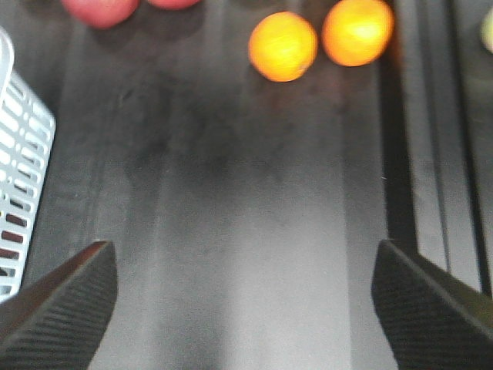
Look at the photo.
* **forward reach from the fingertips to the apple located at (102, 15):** 39.9 cm
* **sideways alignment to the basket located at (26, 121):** Left: 21.7 cm
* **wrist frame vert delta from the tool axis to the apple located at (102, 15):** Up: 8.2 cm
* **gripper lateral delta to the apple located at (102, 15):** Left: 16.9 cm
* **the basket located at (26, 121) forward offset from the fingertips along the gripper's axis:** 27.9 cm
